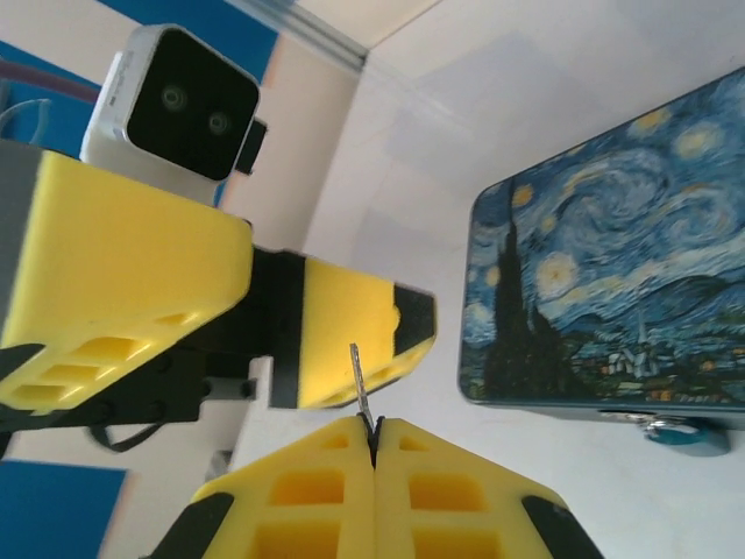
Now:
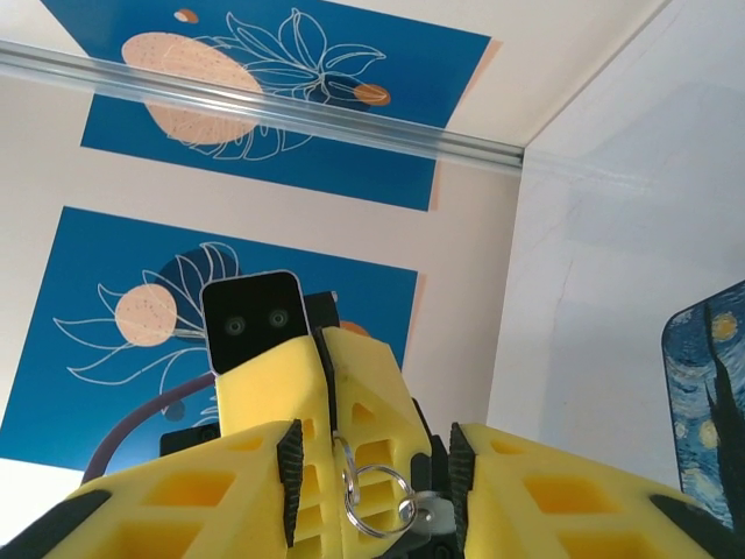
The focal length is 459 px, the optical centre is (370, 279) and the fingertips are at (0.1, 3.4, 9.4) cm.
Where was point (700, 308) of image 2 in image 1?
[508, 181]
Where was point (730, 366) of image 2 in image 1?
[520, 224]
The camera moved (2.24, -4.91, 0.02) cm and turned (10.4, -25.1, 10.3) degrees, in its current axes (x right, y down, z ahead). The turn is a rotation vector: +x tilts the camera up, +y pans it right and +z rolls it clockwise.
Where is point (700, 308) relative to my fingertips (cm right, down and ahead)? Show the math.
In image 1: (508, 181)
Lens distortion: small
Without the rotation = (508, 181) rotated by (-10.4, 25.1, -10.3) degrees = (750, 203)
Disparity in y = 203 - 308 = -105 px
Pixels from centre = 203 - 279 = -76 px
Depth = (focal length * move down - pixels from centre * move ahead) / disparity = (459 * (-4.91) - (-76) * 0.02) / (-105) = (-2253.69 - (-1.52)) / (-105) = -2252.17 / (-105) = 21.4 cm
Right of the camera ~ 15.6 cm
Down from the camera ~ 1.3 cm
From the fingertips = (right, down, depth) - fingertips = (15.6, 1.3, 21.4) - (0.1, 3.4, 9.4) = (15.5, -2.1, 12.0) cm
Is that point where the fingertips would close? no
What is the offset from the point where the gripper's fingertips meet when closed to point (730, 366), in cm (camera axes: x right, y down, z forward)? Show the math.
In image 1: (520, 224)
Lens distortion: small
Without the rotation = (520, 224) rotated by (-10.4, 25.1, -10.3) degrees = (786, 250)
Disparity in y = 250 - 366 = -116 px
Pixels from centre = 250 - 279 = -29 px
Depth = (focal length * move down - pixels from centre * move ahead) / disparity = (459 * (-4.91) - (-29) * 0.02) / (-116) = (-2253.69 - (-0.58)) / (-116) = -2253.11 / (-116) = 19.4 cm
Right of the camera ~ 15.4 cm
Down from the camera ~ 3.7 cm
From the fingertips = (right, down, depth) - fingertips = (15.4, 3.7, 19.4) - (0.1, 3.4, 9.4) = (15.3, 0.3, 10.0) cm
Is that point where the fingertips would close? no
